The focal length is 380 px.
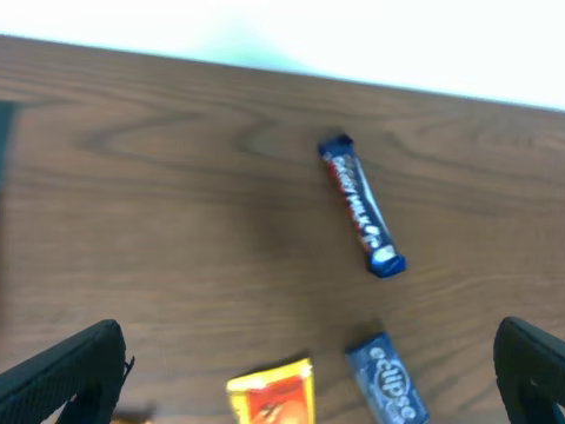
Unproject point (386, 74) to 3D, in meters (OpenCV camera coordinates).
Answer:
(0.129, -0.169, 0.462)

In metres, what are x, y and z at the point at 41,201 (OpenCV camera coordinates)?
(-0.197, -0.008, 0.323)

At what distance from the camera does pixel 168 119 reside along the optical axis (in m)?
0.373

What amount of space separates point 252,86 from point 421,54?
8.21 inches

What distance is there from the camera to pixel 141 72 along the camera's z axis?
38.4cm

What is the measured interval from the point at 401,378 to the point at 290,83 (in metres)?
0.314

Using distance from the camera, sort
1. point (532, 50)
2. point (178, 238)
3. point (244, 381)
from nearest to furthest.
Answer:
point (244, 381), point (178, 238), point (532, 50)

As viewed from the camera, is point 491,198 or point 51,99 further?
point 491,198

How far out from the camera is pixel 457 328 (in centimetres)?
36.2

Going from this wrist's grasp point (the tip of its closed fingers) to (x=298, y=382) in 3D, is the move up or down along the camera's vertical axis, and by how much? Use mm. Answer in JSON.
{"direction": "down", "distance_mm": 98}

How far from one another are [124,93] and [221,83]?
9.5 cm

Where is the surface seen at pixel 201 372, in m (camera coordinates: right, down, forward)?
(-0.063, 0.127, 0.304)

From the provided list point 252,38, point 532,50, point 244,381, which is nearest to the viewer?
point 244,381

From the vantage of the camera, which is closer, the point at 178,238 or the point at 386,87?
the point at 178,238

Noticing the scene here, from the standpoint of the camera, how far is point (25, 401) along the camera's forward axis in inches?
2.68

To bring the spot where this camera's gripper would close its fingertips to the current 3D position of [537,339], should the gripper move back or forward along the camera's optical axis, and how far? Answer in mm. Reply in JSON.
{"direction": "back", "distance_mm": 18}

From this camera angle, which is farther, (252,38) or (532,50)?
(532,50)

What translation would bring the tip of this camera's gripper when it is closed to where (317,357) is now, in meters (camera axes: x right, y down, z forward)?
(0.025, 0.090, 0.232)

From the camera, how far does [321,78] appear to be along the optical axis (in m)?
0.431

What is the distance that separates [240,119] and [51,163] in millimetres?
173

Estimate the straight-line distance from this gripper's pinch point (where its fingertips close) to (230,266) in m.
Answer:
0.248

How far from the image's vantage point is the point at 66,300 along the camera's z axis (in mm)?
302

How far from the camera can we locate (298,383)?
0.296 meters

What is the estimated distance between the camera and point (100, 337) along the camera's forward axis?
0.089 meters

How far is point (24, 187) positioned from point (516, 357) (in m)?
0.362

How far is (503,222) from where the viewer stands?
41.7 centimetres

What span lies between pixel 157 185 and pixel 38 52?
17.3 cm
